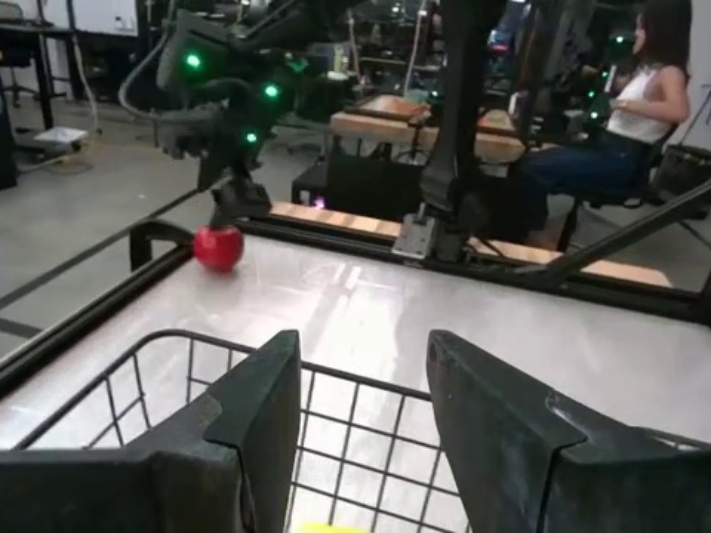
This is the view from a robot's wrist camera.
Question: How much farther than the spot at pixel (428, 194) is the spot at pixel (147, 173) from the camera?
[A] 1.7 m
[B] 7.0 m
[C] 2.7 m
[D] 4.4 m
Answer: C

Question: Which is the more distant of the spot at pixel (616, 218) and the spot at pixel (31, 249)?
[A] the spot at pixel (31, 249)
[B] the spot at pixel (616, 218)
Answer: B

Question: distance from camera to the spot at pixel (341, 179)?
[A] 1.9 m
[B] 0.9 m
Answer: A

Question: How far apart are the spot at pixel (390, 247) and the spot at pixel (616, 218) in real space, point to point?
[A] 2.8 m
[B] 1.4 m
[C] 0.3 m
[D] 0.7 m
Answer: A

Question: Tell me the distance between the spot at pixel (428, 194) and the spot at pixel (341, 179).
[A] 1.3 m
[B] 2.7 m
[C] 5.8 m
Answer: A

